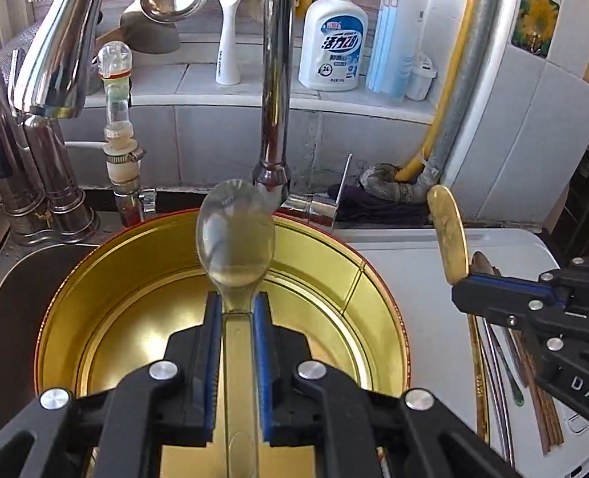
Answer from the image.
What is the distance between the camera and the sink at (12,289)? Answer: 0.339 m or so.
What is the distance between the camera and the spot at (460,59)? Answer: 0.388 m or so.
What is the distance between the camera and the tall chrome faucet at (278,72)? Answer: 0.297 m or so.
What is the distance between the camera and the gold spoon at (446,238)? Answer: 0.183 m or so.
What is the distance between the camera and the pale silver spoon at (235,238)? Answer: 0.136 m or so.
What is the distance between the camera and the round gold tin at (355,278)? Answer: 0.307 m or so.
